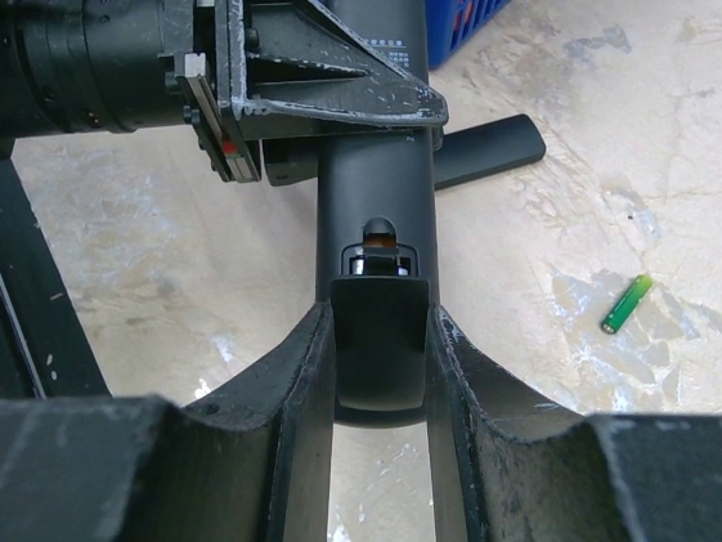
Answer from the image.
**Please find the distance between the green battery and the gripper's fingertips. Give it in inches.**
8.3 in

